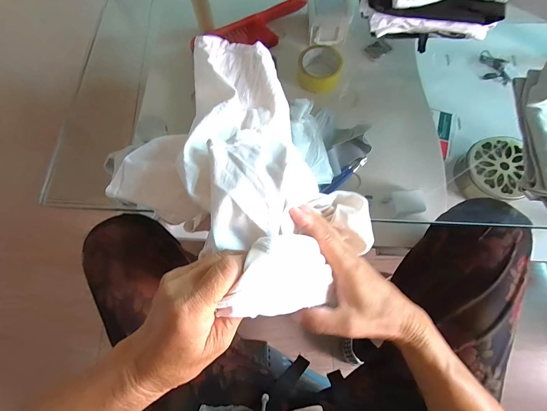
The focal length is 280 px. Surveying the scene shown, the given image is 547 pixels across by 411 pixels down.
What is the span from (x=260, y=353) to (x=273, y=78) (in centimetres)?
62.9

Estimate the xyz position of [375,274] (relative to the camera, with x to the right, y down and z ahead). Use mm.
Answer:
(104, 70, 289)

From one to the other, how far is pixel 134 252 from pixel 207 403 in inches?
8.56

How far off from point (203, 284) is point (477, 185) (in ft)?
2.080

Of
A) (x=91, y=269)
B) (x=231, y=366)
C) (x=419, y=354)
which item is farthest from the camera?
(x=231, y=366)

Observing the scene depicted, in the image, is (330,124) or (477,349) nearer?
(477,349)

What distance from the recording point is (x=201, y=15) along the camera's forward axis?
0.644 meters

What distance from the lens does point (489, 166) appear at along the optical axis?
0.601 metres

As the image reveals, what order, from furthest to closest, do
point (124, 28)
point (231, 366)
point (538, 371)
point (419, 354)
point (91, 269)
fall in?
point (124, 28) → point (538, 371) → point (231, 366) → point (91, 269) → point (419, 354)

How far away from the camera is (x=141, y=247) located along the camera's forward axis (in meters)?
0.346

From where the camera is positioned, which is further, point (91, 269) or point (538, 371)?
point (538, 371)

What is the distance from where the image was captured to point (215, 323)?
0.704 ft

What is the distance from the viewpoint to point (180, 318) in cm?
19.3

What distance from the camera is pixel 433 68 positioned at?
768 mm

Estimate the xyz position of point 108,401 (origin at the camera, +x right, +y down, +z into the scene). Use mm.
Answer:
(-126, 150, 216)

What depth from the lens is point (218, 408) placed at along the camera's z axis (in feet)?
1.237

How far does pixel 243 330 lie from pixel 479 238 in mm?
533

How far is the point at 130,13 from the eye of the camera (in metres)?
1.156

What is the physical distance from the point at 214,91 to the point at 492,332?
0.497 metres

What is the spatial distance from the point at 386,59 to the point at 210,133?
0.544 meters

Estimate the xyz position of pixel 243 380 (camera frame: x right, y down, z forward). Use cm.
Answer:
(-4.1, 24.1, 39.0)

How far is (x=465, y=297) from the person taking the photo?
37.8 cm
